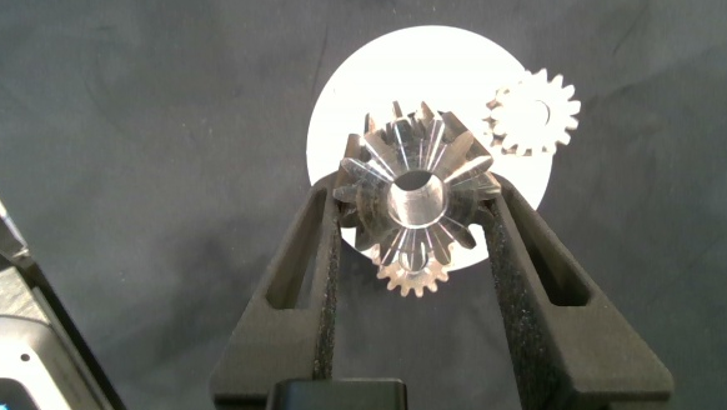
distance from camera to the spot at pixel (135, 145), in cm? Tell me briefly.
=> The spot at pixel (135, 145) lies at roughly 24.8 centimetres from the camera.
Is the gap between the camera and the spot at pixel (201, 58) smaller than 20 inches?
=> Yes
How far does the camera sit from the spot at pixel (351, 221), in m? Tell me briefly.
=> From the viewpoint of this photo, the spot at pixel (351, 221) is 0.110 metres away.
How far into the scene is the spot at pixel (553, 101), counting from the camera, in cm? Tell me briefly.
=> The estimated depth of the spot at pixel (553, 101) from the camera is 19.0 centimetres.
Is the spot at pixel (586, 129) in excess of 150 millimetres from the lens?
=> Yes
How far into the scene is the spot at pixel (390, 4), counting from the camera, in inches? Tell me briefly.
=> The spot at pixel (390, 4) sits 8.8 inches from the camera.
